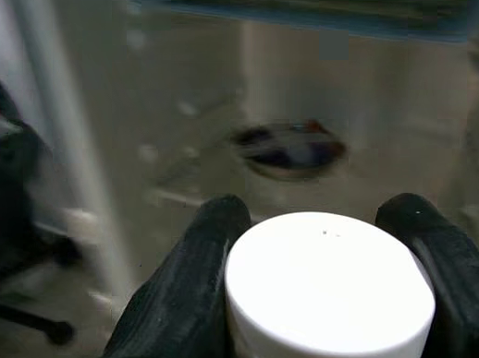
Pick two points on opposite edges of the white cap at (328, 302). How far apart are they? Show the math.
Physical span ≈ 3.4 cm
Edge pixels: (230, 314), (430, 290)
Apparent span = √((430 − 230)² + (314 − 290)²) = 201 px
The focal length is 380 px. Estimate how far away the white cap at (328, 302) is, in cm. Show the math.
Depth = focal length × physical span / apparent span = 380 × 3.4 / 201 = 6.4 cm
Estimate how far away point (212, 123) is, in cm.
56.1
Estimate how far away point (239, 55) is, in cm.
59.0
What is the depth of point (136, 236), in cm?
45.9
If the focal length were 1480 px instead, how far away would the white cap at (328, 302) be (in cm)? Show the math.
Depth = focal length × physical span / apparent span = 1480 × 3.4 / 201 = 25.0 cm
